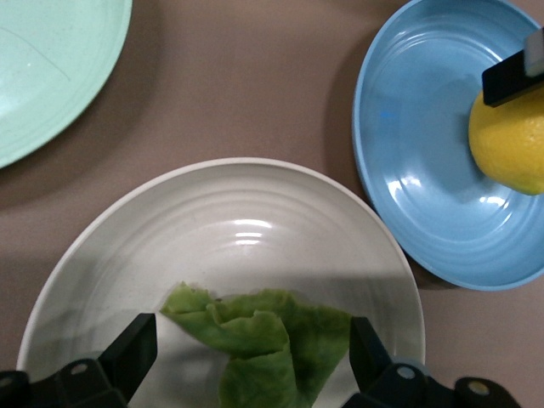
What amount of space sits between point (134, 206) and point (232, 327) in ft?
0.230

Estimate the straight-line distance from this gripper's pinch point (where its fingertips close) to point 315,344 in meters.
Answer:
0.032

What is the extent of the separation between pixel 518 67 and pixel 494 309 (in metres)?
0.164

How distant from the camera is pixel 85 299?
0.496 feet

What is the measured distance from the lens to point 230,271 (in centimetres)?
18.0

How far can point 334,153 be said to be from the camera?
208mm

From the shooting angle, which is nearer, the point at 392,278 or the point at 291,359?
the point at 291,359

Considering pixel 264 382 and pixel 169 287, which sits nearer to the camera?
pixel 264 382

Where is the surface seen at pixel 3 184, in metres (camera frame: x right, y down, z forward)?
(-0.128, -0.011, 0.154)

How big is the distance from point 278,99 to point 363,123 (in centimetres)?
5.5

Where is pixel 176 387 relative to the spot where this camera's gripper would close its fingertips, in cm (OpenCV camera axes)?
(-4.0, 3.0, 0.4)

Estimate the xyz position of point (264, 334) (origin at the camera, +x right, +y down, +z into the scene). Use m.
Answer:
(-0.004, 0.057, 0.147)

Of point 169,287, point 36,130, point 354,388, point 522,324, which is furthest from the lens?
point 522,324

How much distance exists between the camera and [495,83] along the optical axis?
0.605 feet

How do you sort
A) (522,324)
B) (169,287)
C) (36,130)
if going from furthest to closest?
(522,324) → (169,287) → (36,130)

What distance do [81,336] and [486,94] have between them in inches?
9.84

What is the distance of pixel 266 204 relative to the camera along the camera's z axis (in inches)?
7.28

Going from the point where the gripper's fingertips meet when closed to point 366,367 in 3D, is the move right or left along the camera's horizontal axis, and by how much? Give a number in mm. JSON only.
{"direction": "right", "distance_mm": 45}

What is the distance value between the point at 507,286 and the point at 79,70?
27.4 centimetres

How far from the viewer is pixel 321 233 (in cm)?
19.3

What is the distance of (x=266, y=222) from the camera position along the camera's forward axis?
0.187 m

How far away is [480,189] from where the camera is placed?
0.236 m

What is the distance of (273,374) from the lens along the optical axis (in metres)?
0.149

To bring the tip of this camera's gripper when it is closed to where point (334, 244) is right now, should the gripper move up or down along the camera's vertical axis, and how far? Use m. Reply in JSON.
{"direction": "up", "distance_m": 0.041}

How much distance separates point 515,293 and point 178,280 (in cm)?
24.2

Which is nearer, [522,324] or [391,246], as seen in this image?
[391,246]

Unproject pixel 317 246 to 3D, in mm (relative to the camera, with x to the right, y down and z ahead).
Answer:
(25, 23, 194)
